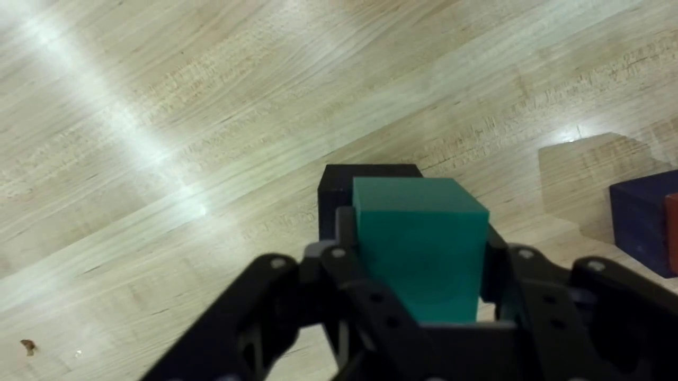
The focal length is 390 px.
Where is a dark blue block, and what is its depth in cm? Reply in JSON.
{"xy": [636, 194], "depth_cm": 25.7}
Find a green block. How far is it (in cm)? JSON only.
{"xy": [422, 221], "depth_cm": 13.4}
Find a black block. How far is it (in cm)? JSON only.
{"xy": [335, 188], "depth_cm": 22.4}
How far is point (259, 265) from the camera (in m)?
0.114
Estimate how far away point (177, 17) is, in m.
0.267
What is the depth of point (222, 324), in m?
0.091
